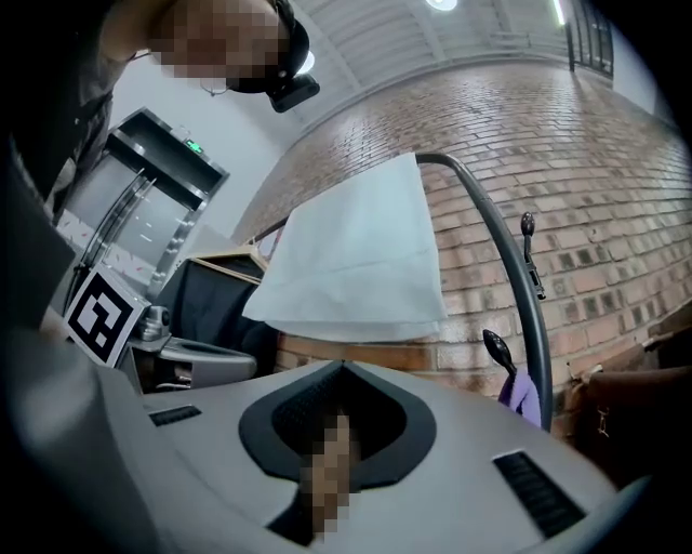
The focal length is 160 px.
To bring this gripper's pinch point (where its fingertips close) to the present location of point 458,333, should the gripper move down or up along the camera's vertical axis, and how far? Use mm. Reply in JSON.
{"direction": "down", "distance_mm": 76}

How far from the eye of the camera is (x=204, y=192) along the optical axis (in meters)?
1.730

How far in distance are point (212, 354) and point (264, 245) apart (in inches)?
42.26

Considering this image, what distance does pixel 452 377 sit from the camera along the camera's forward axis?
28.1 cm

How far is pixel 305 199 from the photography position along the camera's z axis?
102.0cm

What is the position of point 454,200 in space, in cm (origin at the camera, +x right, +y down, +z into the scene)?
(34.5, -24.0, 43.7)

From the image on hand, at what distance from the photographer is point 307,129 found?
2.973 m

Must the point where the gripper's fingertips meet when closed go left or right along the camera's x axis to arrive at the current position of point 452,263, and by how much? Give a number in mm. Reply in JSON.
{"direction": "right", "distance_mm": 280}

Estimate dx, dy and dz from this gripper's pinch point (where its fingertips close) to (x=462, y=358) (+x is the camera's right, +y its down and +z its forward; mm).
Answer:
(257, 126, 179)

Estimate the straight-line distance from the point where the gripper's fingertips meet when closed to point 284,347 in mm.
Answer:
553

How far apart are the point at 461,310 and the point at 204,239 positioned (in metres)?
1.616

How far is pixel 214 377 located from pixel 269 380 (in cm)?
10.2

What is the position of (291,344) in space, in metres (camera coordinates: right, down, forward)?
(-0.202, 0.252, 0.555)

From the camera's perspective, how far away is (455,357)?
0.294 m

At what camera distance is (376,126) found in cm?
104.4

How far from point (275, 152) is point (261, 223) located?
2.681 metres

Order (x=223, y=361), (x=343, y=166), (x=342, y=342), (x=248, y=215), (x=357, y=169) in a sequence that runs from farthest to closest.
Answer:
(x=248, y=215) → (x=343, y=166) → (x=357, y=169) → (x=342, y=342) → (x=223, y=361)

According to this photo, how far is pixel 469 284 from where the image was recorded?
33.4 centimetres

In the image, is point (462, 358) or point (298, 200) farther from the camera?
point (298, 200)

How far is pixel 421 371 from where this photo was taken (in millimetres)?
321

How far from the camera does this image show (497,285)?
0.968ft

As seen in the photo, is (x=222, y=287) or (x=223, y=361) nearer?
(x=223, y=361)

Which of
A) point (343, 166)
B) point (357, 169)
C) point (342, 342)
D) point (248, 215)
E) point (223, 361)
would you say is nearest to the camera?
point (223, 361)

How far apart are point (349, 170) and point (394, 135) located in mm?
378

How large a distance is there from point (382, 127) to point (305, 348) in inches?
59.93

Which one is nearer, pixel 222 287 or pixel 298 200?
pixel 222 287

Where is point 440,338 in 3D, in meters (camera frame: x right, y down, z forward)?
(0.214, 0.142, 0.327)
